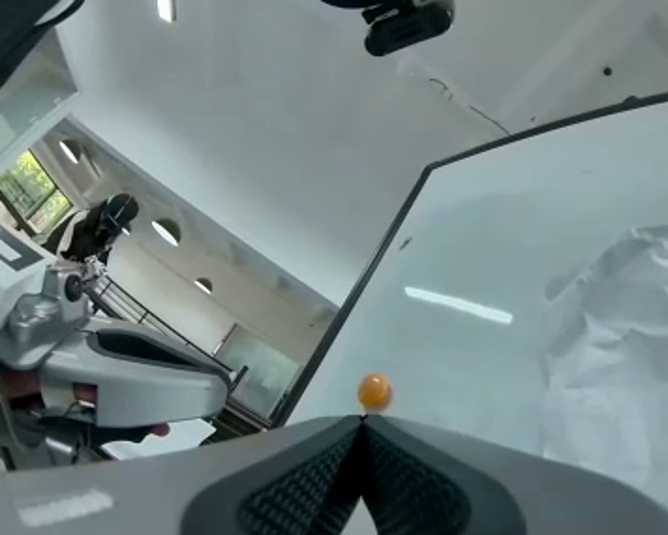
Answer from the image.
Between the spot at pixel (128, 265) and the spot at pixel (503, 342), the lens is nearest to the spot at pixel (503, 342).
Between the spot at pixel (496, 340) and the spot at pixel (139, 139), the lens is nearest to the spot at pixel (496, 340).
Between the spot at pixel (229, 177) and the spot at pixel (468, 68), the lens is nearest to the spot at pixel (468, 68).
